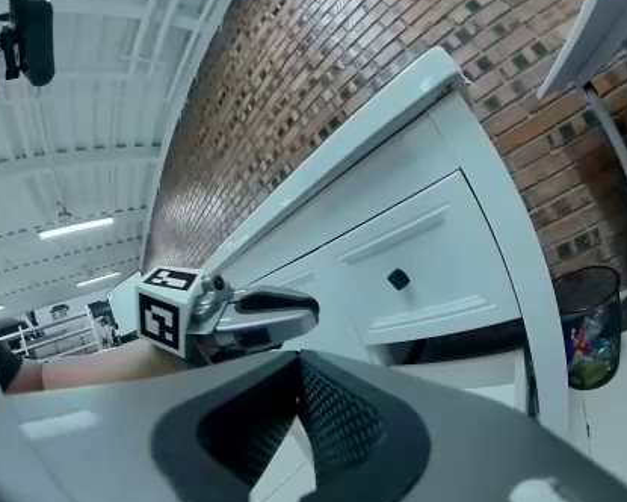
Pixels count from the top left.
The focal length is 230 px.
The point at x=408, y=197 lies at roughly 321 mm from the camera.
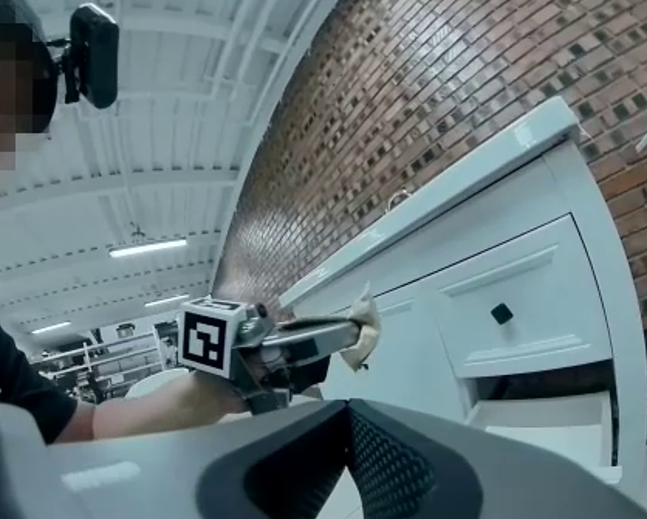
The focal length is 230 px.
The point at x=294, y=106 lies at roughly 1601 mm from the camera.
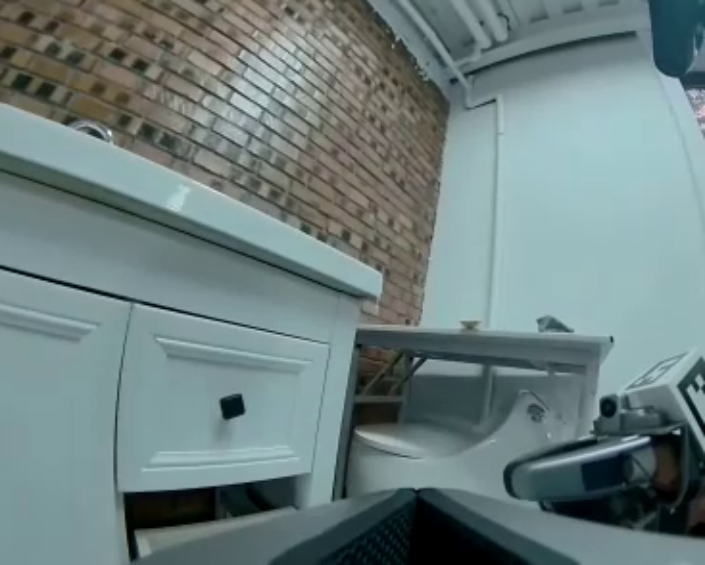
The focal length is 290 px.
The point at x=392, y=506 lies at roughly 79 mm from the camera.
